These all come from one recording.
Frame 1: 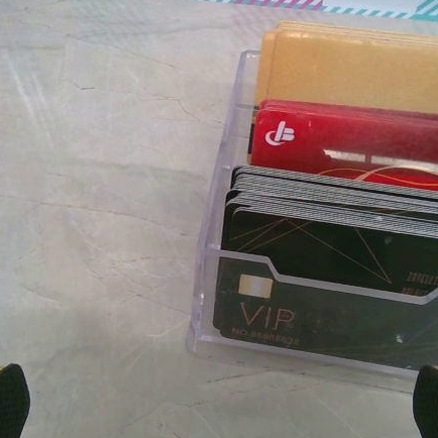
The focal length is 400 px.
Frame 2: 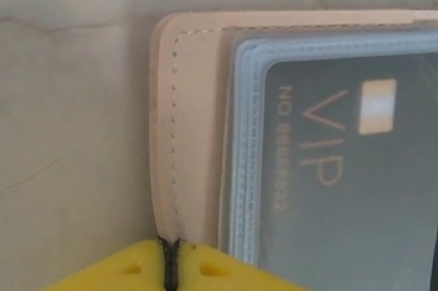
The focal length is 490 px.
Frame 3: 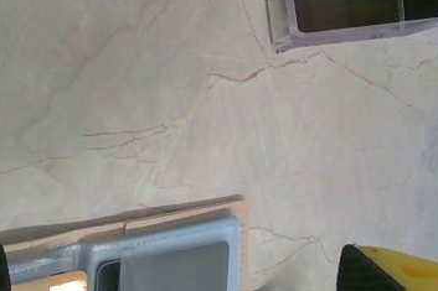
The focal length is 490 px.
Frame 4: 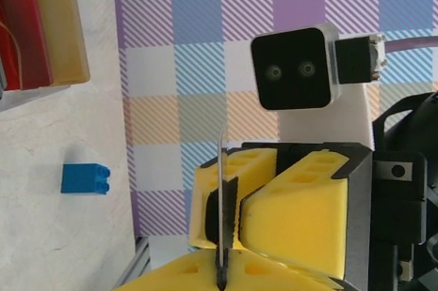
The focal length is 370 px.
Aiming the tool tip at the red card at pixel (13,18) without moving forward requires 5.2 inches to the left and 1.4 inches up.
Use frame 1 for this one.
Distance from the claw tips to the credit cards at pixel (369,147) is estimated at 4.1 inches.
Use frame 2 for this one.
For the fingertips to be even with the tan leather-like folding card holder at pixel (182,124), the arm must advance 0.4 inches.
